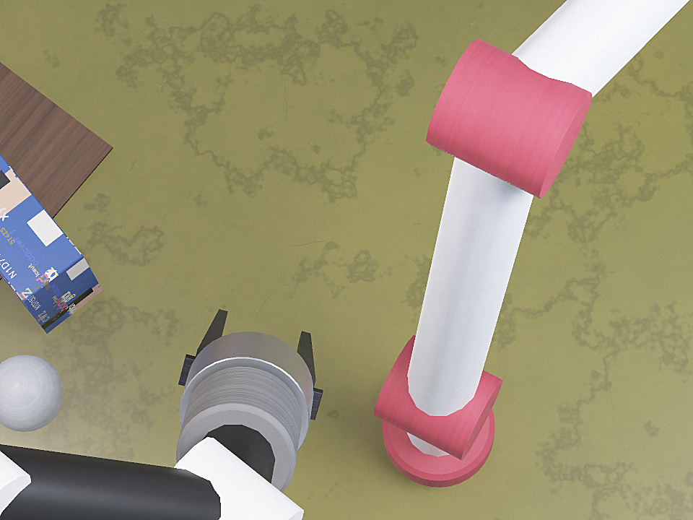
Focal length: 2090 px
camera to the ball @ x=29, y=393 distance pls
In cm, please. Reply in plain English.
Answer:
I'd say 152 cm.
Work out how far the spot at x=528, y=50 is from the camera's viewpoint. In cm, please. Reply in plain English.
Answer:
Depth: 111 cm.
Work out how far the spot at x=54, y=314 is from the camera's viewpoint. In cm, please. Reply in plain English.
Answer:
Its depth is about 156 cm.
